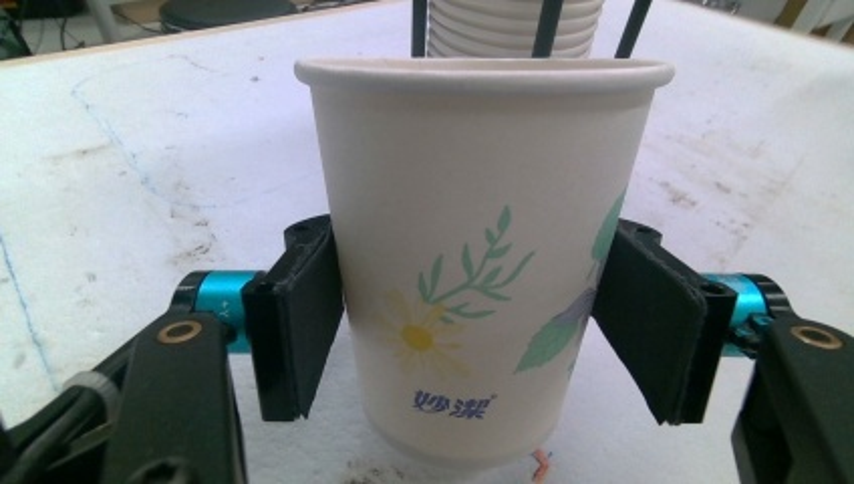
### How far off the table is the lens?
It's 4.7 in up.

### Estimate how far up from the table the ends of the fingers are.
The drop is 1.6 in.

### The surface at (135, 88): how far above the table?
Its height is 0.0 in.

